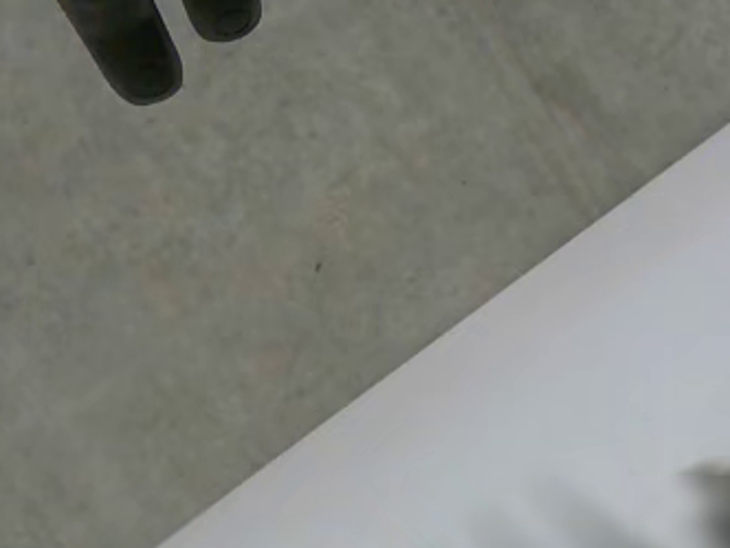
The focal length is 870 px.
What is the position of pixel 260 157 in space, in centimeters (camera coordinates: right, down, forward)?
(-7.4, -8.5, 65.2)

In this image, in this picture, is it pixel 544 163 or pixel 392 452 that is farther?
pixel 544 163

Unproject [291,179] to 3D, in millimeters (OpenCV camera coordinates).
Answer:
(-53, -70, 656)

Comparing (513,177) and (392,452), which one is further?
(513,177)

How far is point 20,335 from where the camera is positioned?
641 millimetres

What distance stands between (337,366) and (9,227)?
24.7cm

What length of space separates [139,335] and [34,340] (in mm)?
70

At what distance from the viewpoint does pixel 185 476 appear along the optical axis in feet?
2.178

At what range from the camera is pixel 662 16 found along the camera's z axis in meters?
0.687

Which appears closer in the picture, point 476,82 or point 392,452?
point 392,452

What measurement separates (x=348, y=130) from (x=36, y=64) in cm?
21.5

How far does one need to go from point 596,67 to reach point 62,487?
51.6cm

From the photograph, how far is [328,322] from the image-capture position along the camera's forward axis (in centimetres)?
66.9

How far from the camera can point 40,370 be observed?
2.115 feet

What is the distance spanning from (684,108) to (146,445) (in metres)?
0.502

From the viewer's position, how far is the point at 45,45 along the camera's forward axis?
2.057ft

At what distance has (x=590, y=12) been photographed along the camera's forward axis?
67.8 centimetres

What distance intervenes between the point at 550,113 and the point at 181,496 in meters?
0.409

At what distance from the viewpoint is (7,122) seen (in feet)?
2.059

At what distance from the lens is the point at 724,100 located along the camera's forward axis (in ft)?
2.296

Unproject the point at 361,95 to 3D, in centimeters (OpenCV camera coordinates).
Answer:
(-0.1, -13.3, 65.9)
